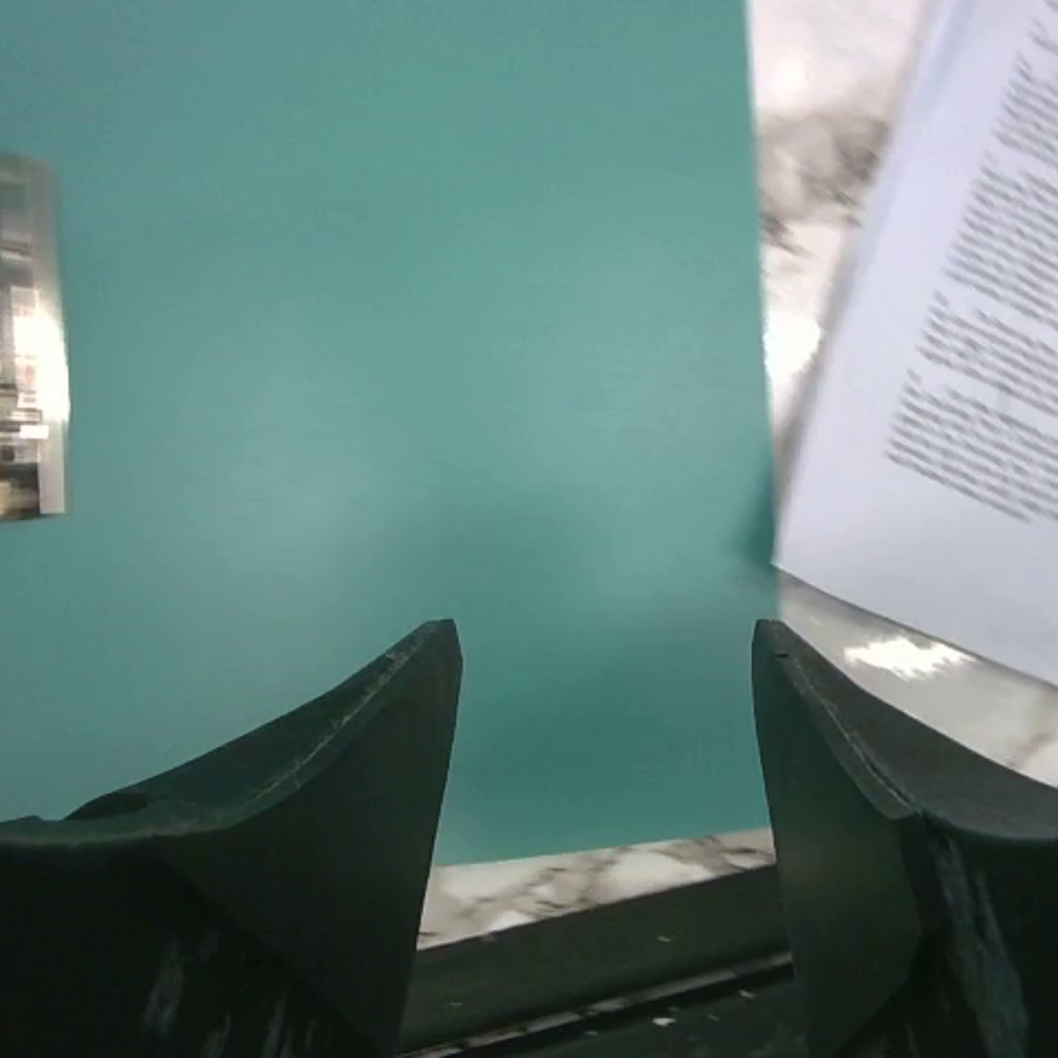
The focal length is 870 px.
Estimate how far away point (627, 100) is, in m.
0.253
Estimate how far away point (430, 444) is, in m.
0.246
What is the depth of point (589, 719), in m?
0.252
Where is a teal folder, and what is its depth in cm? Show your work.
Pixel: (408, 258)
Opposite edges: (71, 430), (768, 430)
Apparent size = 768 - 71 = 697 px
True size ≈ 19.5 cm
Distance = focal length × true size / apparent size = 870 × 19.5 / 697 = 24.3 cm
